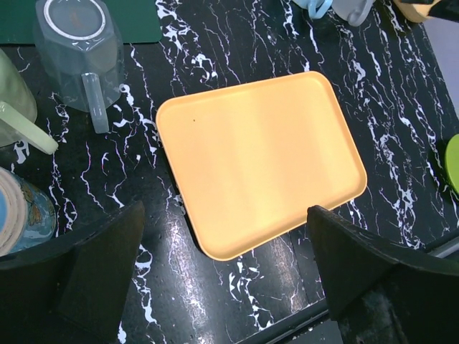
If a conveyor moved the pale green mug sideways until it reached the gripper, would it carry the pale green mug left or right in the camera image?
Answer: right
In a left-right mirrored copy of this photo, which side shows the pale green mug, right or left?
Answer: right
